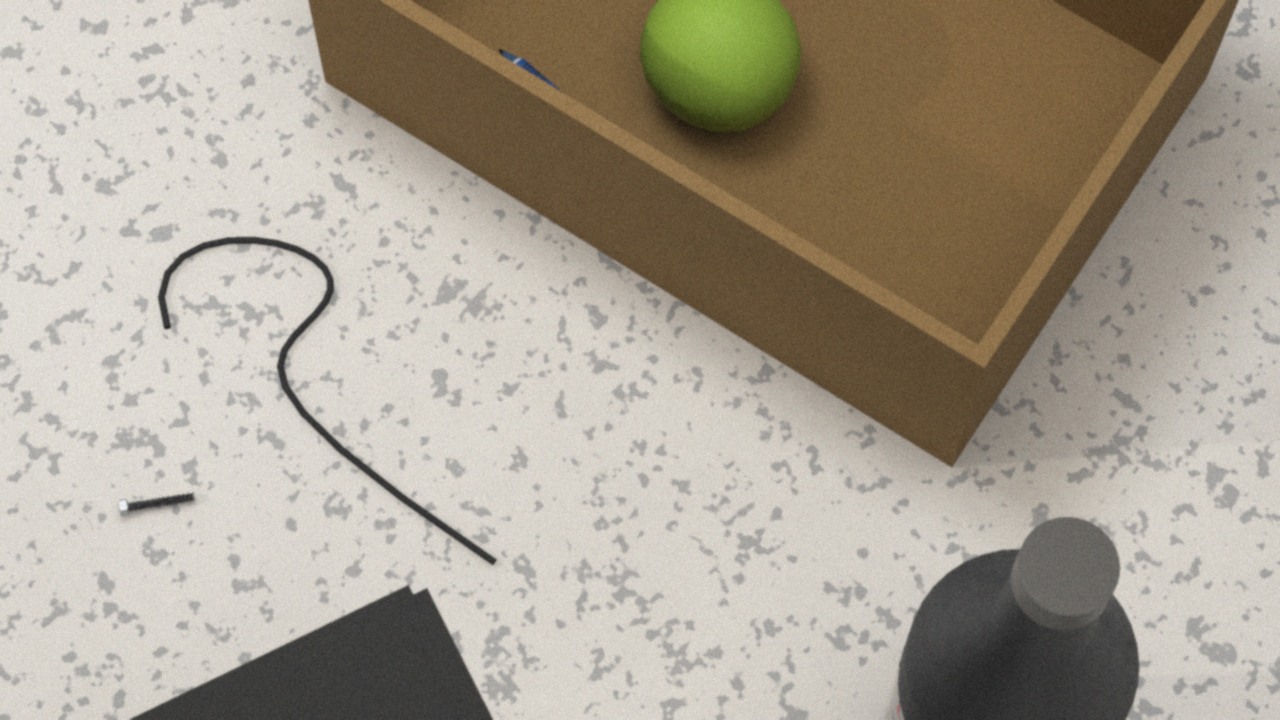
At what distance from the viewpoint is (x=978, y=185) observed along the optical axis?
131.5 centimetres

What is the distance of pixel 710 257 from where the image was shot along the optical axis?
1.237 m

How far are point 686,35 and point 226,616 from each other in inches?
11.30

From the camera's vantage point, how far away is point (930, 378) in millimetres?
1207

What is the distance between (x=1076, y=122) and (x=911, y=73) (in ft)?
0.229

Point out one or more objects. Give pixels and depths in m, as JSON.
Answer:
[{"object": "bolt", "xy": [153, 502], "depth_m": 1.267}]

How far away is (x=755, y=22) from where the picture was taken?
1.270 metres

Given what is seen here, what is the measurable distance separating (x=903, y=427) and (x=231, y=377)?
266 millimetres

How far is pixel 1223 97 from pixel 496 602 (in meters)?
0.363

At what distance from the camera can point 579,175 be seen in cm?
124.5

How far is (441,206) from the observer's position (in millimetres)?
1313

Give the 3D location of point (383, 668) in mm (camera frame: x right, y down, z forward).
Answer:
(-76, 92, 972)

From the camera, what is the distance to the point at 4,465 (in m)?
1.276

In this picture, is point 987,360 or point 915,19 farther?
point 915,19

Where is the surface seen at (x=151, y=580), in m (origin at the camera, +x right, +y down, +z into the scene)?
(-0.189, 0.085, 1.262)

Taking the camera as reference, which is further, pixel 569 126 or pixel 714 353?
pixel 714 353

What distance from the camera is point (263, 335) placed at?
1295 millimetres
